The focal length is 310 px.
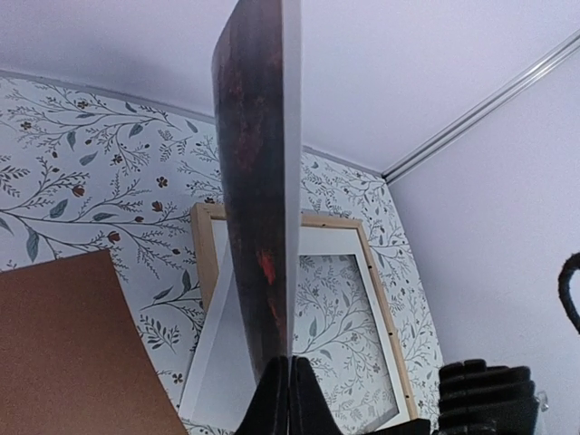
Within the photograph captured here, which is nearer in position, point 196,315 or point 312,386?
point 312,386

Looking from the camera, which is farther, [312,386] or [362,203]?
[362,203]

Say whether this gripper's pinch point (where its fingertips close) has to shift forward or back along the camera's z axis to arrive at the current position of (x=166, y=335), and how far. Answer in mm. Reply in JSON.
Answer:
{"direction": "forward", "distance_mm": 214}

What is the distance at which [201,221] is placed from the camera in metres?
0.381

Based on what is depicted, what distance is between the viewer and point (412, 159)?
2.618 ft

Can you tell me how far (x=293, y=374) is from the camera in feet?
0.268

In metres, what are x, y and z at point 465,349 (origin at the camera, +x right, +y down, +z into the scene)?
(0.437, 0.334, 0.622)

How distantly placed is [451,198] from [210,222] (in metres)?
0.619

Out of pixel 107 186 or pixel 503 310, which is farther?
pixel 503 310

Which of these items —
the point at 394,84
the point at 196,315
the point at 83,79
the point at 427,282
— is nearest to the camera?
the point at 196,315

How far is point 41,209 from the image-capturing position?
0.274m

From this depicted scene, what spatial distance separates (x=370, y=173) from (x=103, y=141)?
62.7 cm

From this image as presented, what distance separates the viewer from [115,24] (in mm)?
320

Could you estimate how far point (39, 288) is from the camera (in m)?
0.240

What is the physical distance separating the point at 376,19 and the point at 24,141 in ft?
1.746

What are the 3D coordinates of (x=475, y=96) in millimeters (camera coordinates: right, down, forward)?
(455, -282, 617)

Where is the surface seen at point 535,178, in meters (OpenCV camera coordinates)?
(0.567, -0.078, 0.547)

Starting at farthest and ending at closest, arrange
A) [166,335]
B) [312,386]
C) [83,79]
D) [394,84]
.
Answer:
[394,84] > [83,79] > [166,335] > [312,386]

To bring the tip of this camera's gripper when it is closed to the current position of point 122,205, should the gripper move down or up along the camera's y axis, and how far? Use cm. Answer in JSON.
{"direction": "up", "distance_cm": 6.2}

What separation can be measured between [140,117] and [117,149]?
0.256 ft

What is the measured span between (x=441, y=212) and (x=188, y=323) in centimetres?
66.9

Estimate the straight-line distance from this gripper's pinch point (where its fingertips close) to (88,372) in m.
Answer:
0.265

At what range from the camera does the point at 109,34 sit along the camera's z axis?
1.082 feet

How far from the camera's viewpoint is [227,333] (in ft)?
1.165

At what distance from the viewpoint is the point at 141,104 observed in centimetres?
43.2

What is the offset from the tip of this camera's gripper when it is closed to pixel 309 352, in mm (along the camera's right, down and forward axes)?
(32, 148, 320)

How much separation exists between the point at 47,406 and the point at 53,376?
32 millimetres
